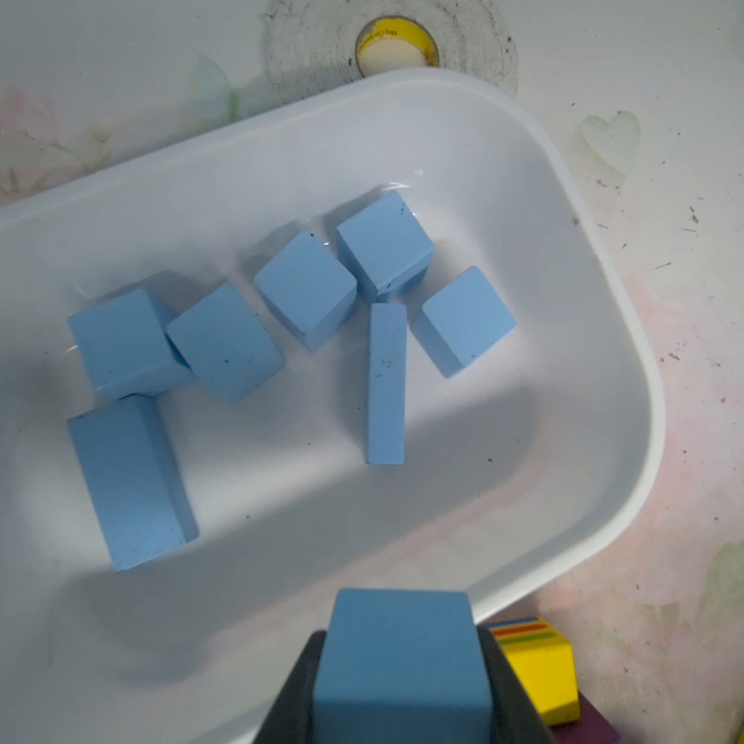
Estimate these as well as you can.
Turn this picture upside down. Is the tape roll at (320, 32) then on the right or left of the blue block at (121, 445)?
left
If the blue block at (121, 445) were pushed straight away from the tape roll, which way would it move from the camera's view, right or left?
left
